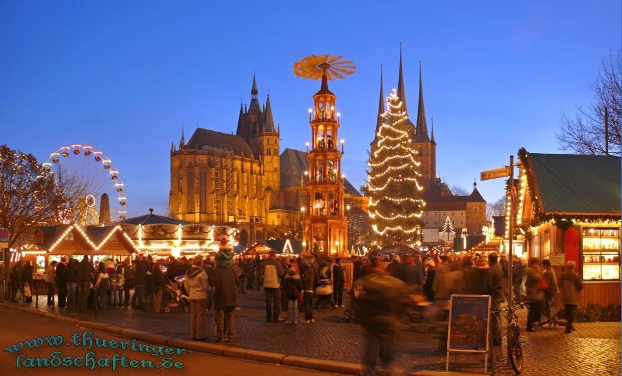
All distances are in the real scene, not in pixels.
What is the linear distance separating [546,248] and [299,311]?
710cm

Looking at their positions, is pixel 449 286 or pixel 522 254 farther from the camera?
pixel 522 254

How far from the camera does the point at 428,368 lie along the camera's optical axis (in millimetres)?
9859

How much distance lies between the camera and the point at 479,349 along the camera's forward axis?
9.62 m

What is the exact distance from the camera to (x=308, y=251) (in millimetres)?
33250

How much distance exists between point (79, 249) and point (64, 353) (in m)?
16.8

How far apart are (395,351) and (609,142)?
25024mm

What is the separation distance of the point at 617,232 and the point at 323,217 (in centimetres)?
1823

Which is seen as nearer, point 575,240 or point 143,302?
point 575,240

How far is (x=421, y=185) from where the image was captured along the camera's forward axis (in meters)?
56.4

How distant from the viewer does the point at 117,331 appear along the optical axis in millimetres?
14172

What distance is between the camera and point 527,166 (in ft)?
57.6

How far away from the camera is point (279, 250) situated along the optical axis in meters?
41.7

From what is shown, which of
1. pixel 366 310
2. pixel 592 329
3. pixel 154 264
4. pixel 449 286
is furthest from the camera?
pixel 154 264

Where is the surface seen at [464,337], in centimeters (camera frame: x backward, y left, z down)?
(-978, -228, 222)

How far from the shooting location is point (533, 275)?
13.0 m

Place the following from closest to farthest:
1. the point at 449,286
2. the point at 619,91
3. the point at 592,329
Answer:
the point at 449,286 < the point at 592,329 < the point at 619,91

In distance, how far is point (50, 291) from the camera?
2173cm

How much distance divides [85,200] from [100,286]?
21763 millimetres

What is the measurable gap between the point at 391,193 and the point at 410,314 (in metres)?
46.2

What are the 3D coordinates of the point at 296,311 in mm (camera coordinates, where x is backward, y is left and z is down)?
(-15328, 342, 2874)

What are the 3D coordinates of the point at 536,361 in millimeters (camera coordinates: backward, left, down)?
(-10375, -3541, 2724)
